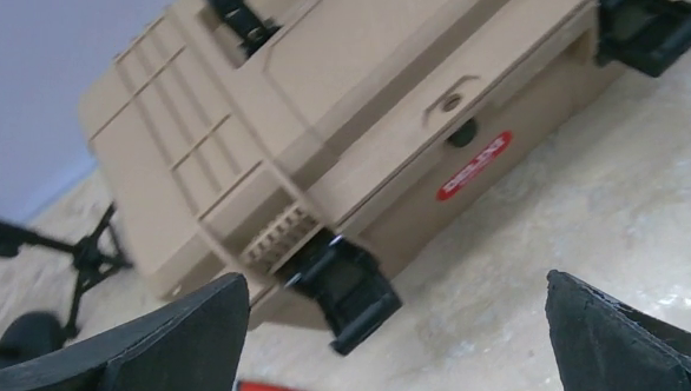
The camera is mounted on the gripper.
[request] Tell me the distance between the camera and the point at (561,340). No need to be exact.
[reply] Looks like 13 cm.
[request] Which sits in front relative to the camera, the point at (581,322) or the point at (534,48)?
[reply] The point at (581,322) is closest.
[request] Distance, the point at (581,322) to the toolbox seen at (361,87)? No need to be exact.
[reply] roughly 20 cm
[request] Find the depth of the toolbox seen at (361,87). No need to be exact.
[reply] Maybe 29 cm.
[request] I'm trying to tell which is farther from the camera, the point at (487,234) or the point at (202,207).
[reply] I'd go with the point at (487,234).
